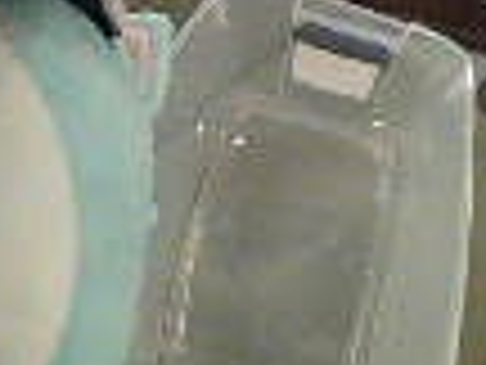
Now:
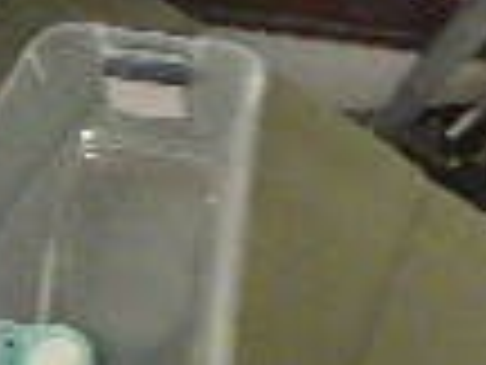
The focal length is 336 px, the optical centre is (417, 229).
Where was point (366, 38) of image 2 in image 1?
[450, 37]
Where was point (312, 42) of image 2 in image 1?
hidden
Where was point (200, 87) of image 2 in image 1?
[396, 69]
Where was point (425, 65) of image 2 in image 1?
out of view
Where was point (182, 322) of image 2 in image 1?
[343, 300]
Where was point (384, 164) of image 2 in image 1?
out of view
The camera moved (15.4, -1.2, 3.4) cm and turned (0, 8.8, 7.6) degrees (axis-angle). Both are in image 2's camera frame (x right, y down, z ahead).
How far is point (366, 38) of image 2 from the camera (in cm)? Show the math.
Match in image 1: (450, 37)
Lens distortion: too large to triangulate
Depth by eye ≈ 451.5 cm
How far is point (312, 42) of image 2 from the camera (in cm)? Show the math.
Match in image 1: hidden, so can't triangulate
Depth by eye ≈ 413.4 cm
